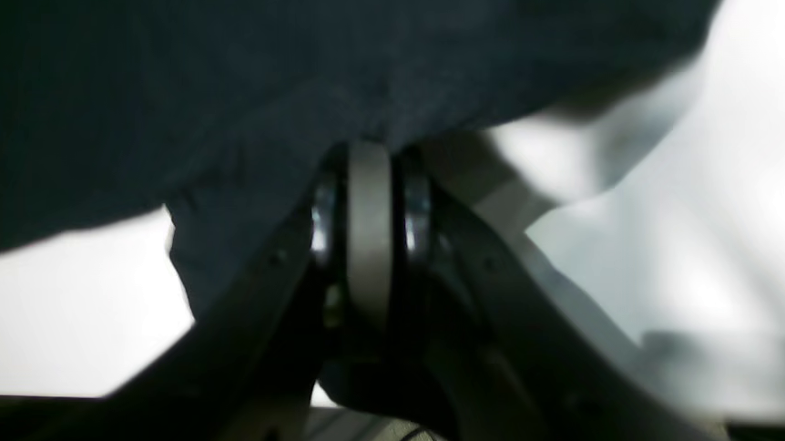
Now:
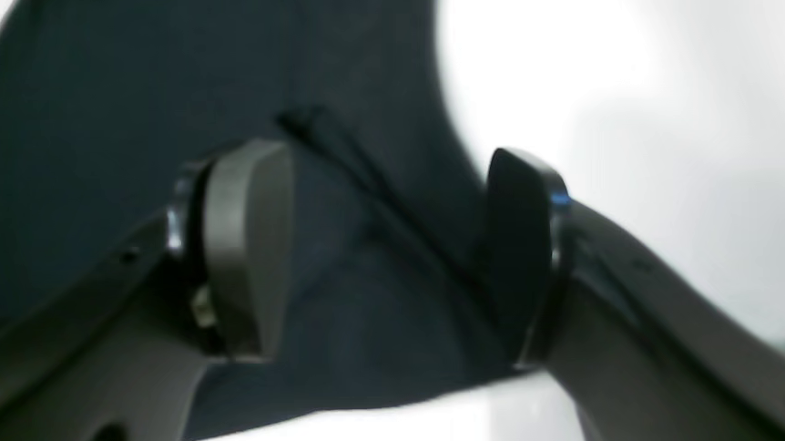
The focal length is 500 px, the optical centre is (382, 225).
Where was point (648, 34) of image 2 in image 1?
out of view
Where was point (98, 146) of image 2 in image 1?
out of view
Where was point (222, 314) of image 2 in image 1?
on the gripper
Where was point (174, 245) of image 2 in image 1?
on the gripper
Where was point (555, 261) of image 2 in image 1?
on the gripper
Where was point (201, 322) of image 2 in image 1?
on the gripper
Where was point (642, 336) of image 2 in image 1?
on the gripper
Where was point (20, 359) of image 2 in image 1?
on the gripper
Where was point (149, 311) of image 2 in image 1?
on the gripper
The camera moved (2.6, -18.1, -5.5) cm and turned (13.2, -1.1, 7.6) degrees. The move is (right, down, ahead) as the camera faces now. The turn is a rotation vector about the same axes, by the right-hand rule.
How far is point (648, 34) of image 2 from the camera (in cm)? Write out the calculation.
In image 1: out of view, so can't triangulate
Depth by eye: about 18.5 cm
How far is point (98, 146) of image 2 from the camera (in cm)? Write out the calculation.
In image 1: out of view, so can't triangulate
Depth by eye: about 33.7 cm
